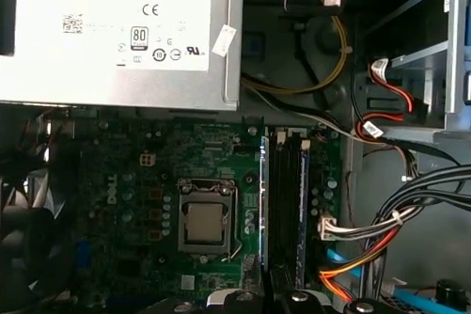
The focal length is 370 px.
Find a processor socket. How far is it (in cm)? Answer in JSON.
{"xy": [208, 200], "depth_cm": 32.7}
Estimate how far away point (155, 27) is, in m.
0.187
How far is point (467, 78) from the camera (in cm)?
18.5
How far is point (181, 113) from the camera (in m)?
0.338
